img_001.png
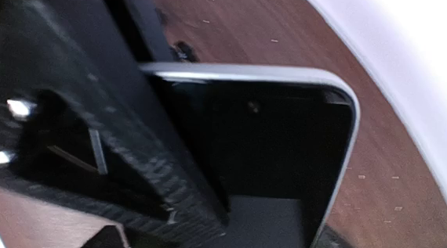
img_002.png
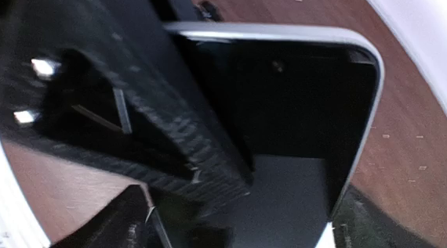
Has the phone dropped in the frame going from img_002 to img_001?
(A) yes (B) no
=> A
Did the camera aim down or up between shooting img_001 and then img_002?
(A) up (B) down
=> B
